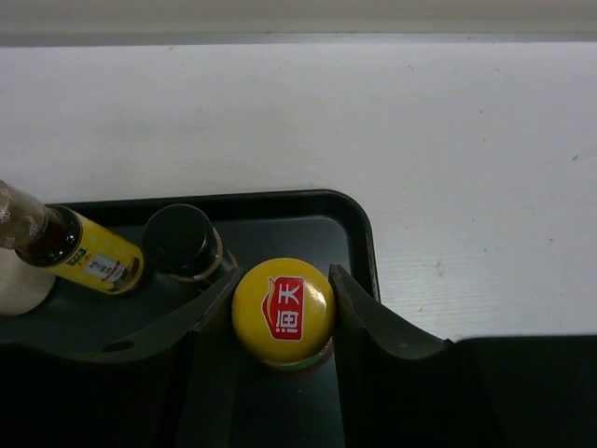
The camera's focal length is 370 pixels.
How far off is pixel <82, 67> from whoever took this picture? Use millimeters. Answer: 371
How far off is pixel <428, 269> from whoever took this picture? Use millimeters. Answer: 311
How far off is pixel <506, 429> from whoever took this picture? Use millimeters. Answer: 29
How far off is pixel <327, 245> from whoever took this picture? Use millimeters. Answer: 315
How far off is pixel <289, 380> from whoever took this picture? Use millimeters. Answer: 281
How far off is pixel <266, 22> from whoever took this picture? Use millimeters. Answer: 392
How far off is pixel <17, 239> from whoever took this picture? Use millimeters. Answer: 176
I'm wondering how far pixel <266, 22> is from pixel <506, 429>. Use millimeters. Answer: 436
